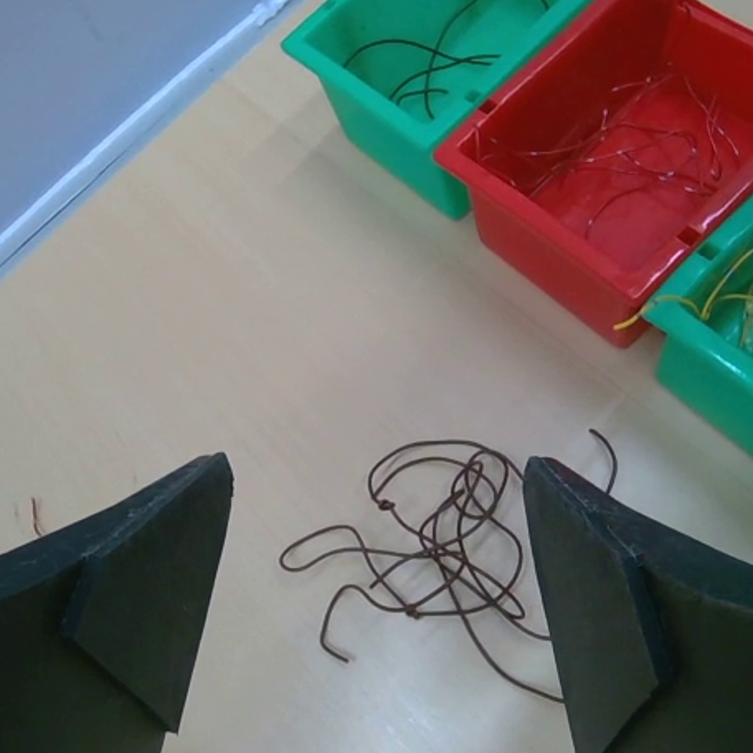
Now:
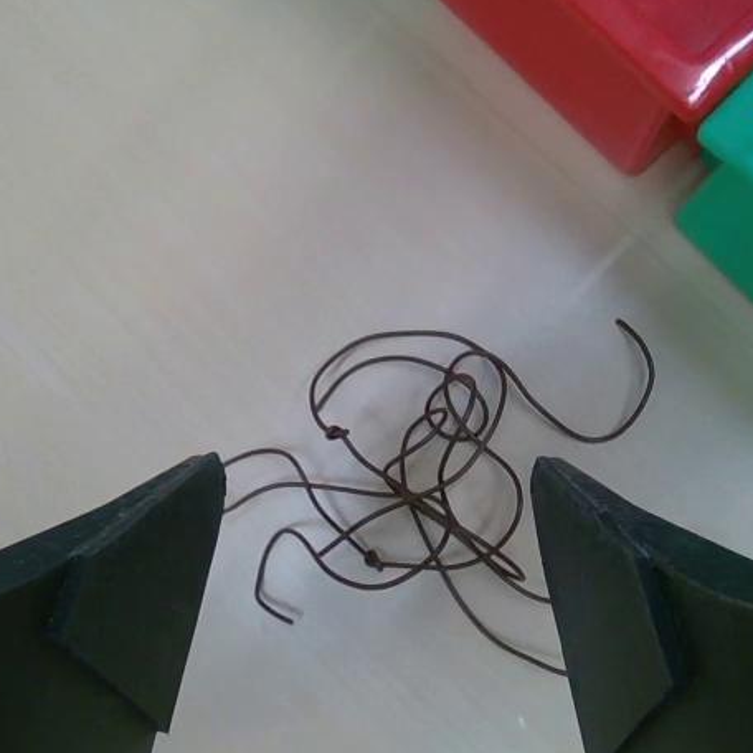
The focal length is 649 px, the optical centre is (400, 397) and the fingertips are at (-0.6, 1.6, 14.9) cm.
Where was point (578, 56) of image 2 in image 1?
[570, 274]
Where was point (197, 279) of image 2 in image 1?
[293, 409]
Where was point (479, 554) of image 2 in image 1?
[491, 600]
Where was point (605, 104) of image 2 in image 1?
[592, 302]
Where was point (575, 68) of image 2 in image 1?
[569, 281]
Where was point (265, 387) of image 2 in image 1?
[336, 483]
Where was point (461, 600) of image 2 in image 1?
[477, 640]
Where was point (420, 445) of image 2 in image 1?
[447, 520]
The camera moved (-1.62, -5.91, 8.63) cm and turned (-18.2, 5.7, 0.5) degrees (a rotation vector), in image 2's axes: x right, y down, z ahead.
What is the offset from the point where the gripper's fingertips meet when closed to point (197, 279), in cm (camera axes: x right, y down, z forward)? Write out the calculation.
In image 1: (293, 409)
Lens distortion: small
With the camera's turn undone = (293, 409) rotated by (18.2, -5.7, -0.5) degrees = (217, 196)
Shift in y = 196 - 279 = -83 px
Pixels from centre = 196 - 397 = -201 px
Depth = (focal length · move down - pixels from centre · move ahead) / shift = (649 · (-5.91) - (-201) · 8.63) / (-83) = (-3835.59 - (-1734.63)) / (-83) = -2100.96 / (-83) = 25.3 cm
Right of the camera = (x - centre x) · depth / focal length = (197 - 400) · 25.3 / 649 = -7.9 cm
Down from the camera = (y - centre y) · depth / focal length = (279 - 397) · 25.3 / 649 = -4.6 cm
From the fingertips = (right, down, depth) - fingertips = (-7.9, -4.6, 25.3) - (-0.6, 1.6, 14.9) = (-7.3, -6.2, 10.4) cm
Between the fingers? no
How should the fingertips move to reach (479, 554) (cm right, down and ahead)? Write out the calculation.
In image 1: (491, 600)
Lens distortion: small
With the camera's turn undone = (491, 600) rotated by (18.2, -5.7, -0.5) degrees = (424, 386)
Shift in y = 386 - 554 = -168 px
Pixels from centre = 386 - 397 = -11 px
Depth = (focal length · move down - pixels from centre · move ahead) / shift = (649 · (-5.91) - (-11) · 8.63) / (-168) = (-3835.59 - (-94.93)) / (-168) = -3740.66 / (-168) = 22.3 cm
Right of the camera = (x - centre x) · depth / focal length = (479 - 400) · 22.3 / 649 = 2.7 cm
Down from the camera = (y - centre y) · depth / focal length = (554 - 397) · 22.3 / 649 = 5.4 cm
From the fingertips = (right, down, depth) - fingertips = (2.7, 5.4, 22.3) - (-0.6, 1.6, 14.9) = (3.3, 3.8, 7.4) cm
Between the fingers? no
